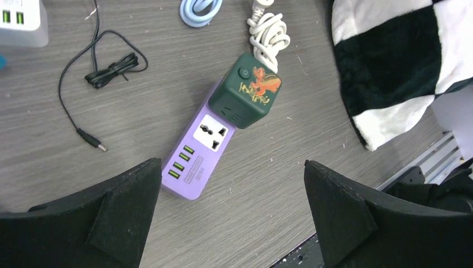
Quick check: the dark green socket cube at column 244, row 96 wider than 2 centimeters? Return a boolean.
True

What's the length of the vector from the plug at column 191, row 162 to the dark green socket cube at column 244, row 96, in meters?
0.09 meters.

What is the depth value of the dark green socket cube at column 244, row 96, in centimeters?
24 centimeters.

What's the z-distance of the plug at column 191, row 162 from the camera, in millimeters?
267 millimeters.

